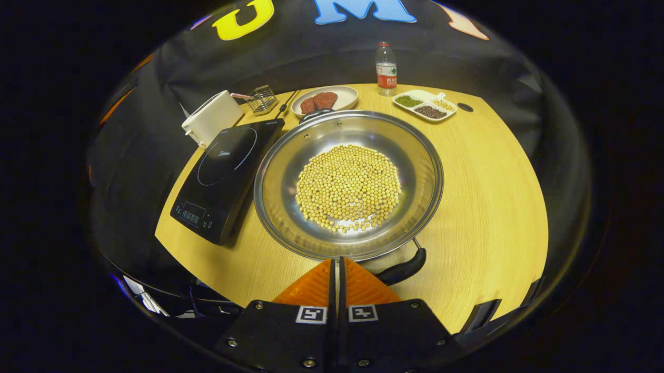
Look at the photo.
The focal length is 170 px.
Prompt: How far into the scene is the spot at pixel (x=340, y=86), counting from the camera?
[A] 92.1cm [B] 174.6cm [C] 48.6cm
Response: [C]

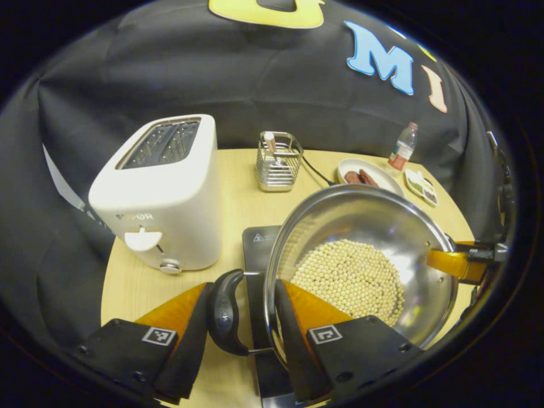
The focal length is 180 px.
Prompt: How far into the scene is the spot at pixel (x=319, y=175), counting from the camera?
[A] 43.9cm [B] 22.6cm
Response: [A]

